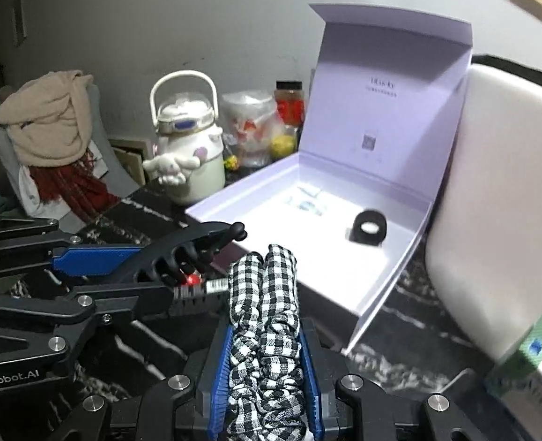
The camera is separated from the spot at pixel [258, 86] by 67.0 centimeters.
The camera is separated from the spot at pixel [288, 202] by 43.3 centimeters.
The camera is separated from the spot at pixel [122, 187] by 95.7 centimeters.
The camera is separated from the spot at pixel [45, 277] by 31.0 centimeters.
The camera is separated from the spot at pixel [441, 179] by 32.5 centimeters.
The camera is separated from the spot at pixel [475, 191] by 23.9 centimeters.
